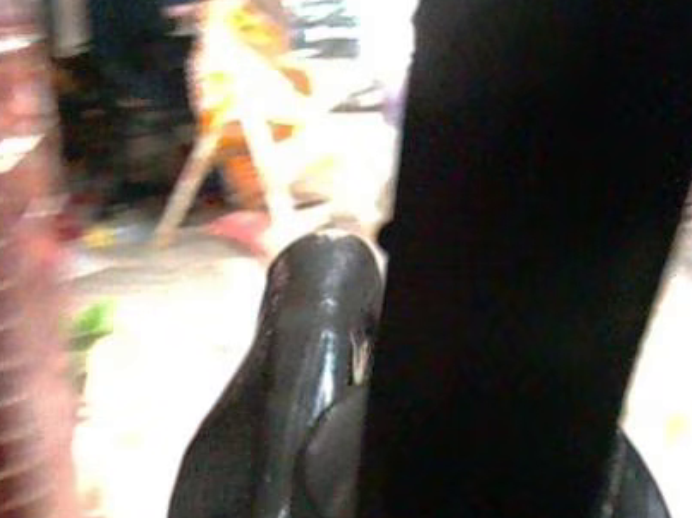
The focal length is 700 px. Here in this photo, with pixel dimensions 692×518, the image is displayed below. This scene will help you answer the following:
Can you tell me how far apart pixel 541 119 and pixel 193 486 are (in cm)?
4.4

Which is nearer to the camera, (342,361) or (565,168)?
(565,168)

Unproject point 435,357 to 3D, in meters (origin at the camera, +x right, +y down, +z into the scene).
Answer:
(0.007, 0.008, 0.056)

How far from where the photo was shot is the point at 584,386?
0.180 feet

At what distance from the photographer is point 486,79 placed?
0.166 ft

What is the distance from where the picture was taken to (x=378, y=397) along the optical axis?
5.8 cm

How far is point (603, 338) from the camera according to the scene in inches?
2.13

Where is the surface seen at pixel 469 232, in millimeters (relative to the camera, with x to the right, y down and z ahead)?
(9, -2, 54)

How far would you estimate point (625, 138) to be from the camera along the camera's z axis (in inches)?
1.98

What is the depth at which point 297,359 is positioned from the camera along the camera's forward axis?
0.239 ft

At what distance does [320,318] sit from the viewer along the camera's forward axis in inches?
3.07

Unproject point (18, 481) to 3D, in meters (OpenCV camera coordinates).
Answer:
(-0.173, 0.117, 0.364)

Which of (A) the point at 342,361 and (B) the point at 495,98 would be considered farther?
(A) the point at 342,361

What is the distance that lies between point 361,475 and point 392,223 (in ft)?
0.071

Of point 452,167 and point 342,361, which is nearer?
point 452,167

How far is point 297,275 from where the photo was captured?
3.35 inches

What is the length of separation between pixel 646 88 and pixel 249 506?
4.7 cm

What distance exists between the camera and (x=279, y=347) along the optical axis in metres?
0.075

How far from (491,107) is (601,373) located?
22mm

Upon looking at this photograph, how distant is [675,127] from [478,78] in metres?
0.014
